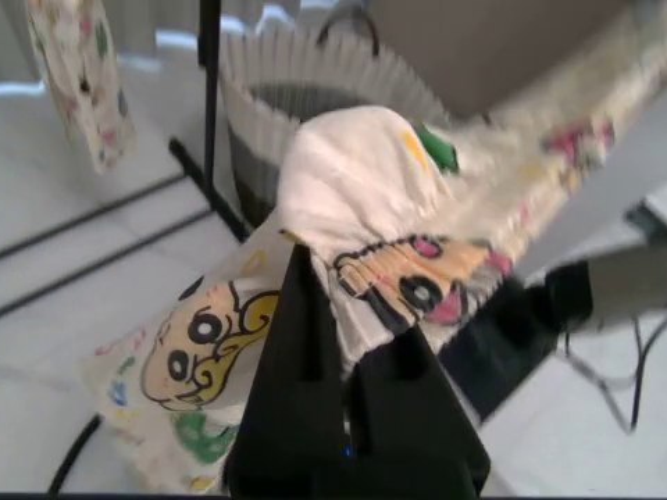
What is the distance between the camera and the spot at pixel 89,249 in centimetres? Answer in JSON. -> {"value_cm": 110.9}
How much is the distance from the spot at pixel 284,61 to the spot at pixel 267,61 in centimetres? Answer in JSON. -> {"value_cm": 4.1}
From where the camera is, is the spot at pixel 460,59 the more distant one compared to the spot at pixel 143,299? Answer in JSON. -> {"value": true}
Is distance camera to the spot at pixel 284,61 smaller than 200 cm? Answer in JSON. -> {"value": true}
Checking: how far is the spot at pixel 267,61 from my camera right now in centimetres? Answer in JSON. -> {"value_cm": 109.3}
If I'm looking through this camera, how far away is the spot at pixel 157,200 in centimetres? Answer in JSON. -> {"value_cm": 122.6}
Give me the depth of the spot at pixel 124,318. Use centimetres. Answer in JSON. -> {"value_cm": 104.9}
